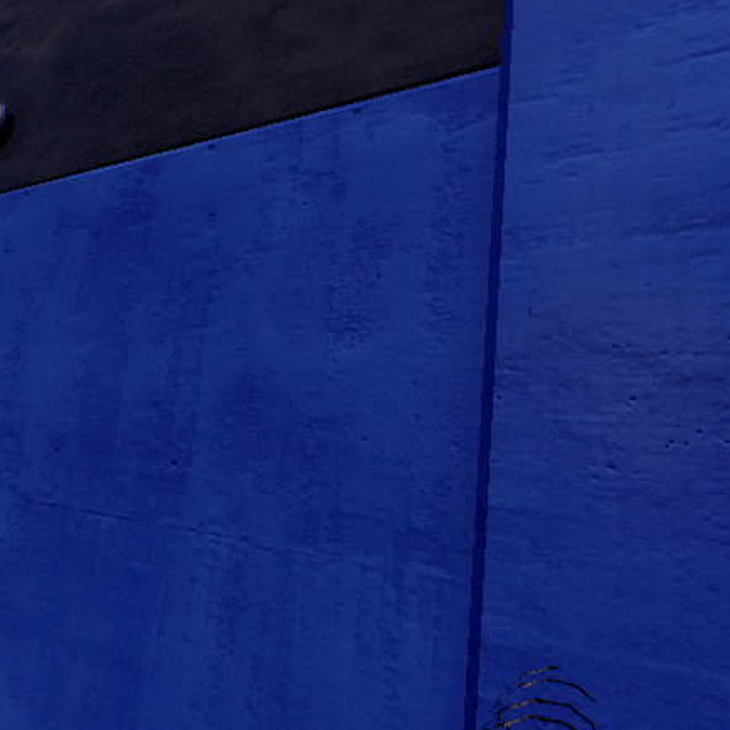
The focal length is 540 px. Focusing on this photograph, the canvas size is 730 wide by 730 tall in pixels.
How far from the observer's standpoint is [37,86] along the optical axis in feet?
14.9

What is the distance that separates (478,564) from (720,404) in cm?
86

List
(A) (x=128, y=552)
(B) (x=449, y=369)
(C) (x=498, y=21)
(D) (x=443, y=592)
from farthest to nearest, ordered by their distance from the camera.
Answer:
(A) (x=128, y=552)
(C) (x=498, y=21)
(B) (x=449, y=369)
(D) (x=443, y=592)

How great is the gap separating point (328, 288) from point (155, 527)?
65.2 inches

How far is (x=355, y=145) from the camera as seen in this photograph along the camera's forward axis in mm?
2984

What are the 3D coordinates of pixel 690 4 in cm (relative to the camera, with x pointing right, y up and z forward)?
(108, 119, 189)

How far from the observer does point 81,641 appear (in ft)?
9.84

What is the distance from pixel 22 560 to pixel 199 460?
1.55 metres

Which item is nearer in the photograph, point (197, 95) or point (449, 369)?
point (449, 369)

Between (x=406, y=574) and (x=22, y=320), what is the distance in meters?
3.40

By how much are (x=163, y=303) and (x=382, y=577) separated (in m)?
2.12

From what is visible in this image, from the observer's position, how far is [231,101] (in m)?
3.49

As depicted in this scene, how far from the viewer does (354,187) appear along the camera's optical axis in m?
2.92

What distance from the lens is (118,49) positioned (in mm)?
4157

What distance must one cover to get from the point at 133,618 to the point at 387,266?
93.0 inches

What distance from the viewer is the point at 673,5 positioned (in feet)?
6.28

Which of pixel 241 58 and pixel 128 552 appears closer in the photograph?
pixel 128 552

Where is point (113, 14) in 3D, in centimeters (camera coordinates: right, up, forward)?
(-199, 276, 429)

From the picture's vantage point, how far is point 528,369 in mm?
1825

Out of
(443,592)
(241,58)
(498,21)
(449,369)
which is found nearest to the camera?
(443,592)

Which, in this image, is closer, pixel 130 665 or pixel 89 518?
pixel 130 665

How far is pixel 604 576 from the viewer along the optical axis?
1.59m

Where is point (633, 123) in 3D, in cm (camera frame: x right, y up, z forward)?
(89, 80, 188)
